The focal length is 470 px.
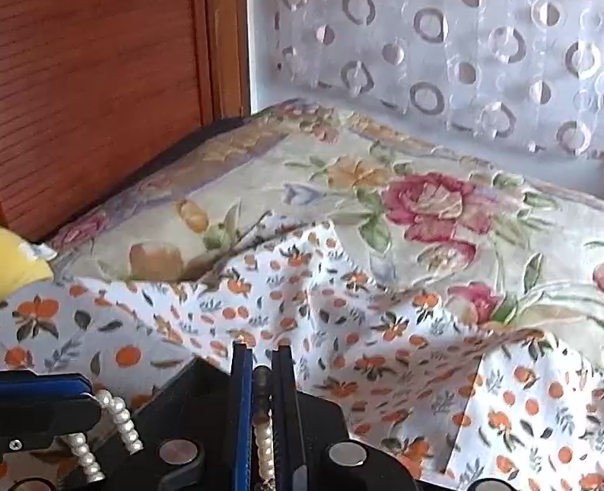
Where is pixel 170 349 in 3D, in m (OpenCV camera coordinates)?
(-0.100, 0.080, 0.343)

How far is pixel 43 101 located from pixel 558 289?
1091 mm

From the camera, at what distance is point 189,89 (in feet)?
3.964

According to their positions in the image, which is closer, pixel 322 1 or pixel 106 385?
pixel 106 385

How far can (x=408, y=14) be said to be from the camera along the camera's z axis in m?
1.756

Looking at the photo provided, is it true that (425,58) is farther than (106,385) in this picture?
Yes

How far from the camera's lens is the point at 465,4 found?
1.611 meters

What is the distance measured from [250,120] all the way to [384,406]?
0.996m

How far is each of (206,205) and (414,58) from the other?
1.348 metres

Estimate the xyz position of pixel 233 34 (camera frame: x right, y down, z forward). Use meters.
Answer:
(-0.306, -0.992, 2.033)

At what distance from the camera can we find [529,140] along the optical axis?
1.768 m

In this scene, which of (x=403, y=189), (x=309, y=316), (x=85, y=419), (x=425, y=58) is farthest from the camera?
(x=425, y=58)

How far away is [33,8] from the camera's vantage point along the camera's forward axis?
720 millimetres

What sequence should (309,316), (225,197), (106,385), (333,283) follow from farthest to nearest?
(225,197), (333,283), (309,316), (106,385)

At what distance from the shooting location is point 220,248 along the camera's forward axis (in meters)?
0.875

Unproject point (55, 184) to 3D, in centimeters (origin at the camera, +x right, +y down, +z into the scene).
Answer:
(-53.4, -13.4, 91.6)

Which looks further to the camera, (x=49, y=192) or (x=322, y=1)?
(x=322, y=1)

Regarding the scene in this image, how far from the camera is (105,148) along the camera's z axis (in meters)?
1.016

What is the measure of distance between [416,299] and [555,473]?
34.9 centimetres

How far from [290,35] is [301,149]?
1.152 metres

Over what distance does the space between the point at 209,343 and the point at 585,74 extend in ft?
5.651

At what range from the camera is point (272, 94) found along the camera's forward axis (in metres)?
2.280

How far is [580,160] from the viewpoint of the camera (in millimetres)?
1686
